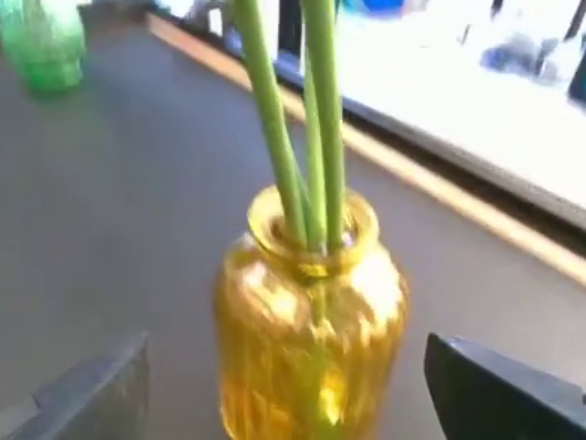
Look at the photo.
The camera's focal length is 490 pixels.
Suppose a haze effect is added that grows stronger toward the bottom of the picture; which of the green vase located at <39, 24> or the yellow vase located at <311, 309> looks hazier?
the yellow vase
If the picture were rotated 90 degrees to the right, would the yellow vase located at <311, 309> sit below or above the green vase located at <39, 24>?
below
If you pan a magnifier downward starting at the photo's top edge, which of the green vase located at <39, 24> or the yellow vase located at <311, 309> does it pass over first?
the green vase
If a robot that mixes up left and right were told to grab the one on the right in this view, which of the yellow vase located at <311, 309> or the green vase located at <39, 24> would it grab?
the green vase
